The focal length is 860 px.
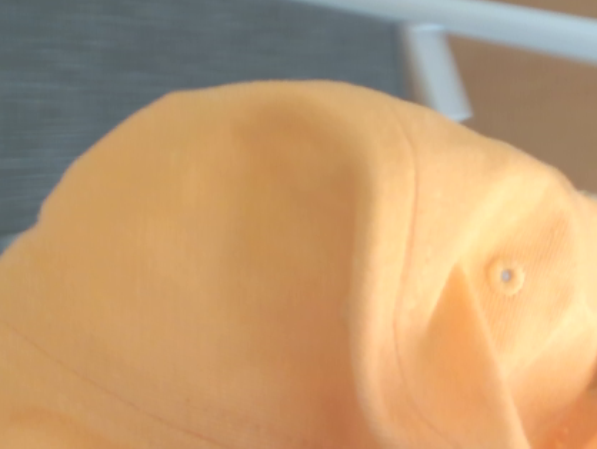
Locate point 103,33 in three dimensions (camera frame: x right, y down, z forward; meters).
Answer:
(-0.308, -0.302, 1.374)

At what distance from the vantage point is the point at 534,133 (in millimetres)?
1867

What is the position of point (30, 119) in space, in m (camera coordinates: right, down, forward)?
(-0.396, -0.156, 1.296)

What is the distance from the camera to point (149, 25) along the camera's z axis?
1.440 meters

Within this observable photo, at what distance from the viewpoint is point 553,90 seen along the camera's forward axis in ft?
5.966

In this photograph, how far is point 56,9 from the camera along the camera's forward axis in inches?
51.48

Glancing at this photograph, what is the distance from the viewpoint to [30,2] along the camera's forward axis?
1275 mm

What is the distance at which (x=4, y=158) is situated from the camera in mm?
1275

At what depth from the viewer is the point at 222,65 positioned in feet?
5.155

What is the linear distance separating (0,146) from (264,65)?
569mm

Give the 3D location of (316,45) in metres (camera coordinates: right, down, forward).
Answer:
(0.037, -0.369, 1.766)

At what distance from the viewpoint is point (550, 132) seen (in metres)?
1.843

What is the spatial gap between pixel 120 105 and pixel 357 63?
0.651 m

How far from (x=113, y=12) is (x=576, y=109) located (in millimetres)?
975

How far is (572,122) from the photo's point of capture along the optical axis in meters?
1.809

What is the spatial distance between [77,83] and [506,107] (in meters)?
0.968
